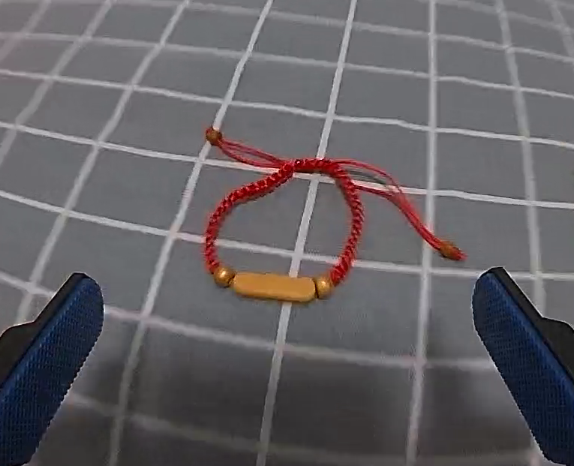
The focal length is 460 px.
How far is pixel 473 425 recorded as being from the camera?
0.486ft

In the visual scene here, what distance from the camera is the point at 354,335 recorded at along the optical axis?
0.163m

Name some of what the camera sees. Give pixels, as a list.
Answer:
- braided red cord bracelet [290, 220]

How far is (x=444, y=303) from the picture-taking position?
0.169 metres

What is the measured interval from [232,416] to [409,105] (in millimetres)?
162

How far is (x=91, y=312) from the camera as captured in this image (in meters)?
0.107

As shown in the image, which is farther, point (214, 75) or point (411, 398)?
point (214, 75)

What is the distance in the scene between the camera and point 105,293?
0.549 ft

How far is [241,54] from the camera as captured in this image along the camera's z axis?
230mm

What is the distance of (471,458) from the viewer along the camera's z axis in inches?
5.61

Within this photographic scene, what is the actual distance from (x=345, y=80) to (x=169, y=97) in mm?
89

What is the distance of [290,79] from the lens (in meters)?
0.222

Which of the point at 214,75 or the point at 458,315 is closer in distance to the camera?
the point at 458,315

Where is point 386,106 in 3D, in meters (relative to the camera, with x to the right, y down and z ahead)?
(0.049, -0.060, 0.215)

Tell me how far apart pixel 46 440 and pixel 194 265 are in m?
0.090

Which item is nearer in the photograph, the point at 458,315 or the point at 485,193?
the point at 458,315

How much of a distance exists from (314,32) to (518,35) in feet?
0.443

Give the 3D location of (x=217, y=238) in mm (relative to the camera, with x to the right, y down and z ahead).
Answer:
(-27, 2, 180)
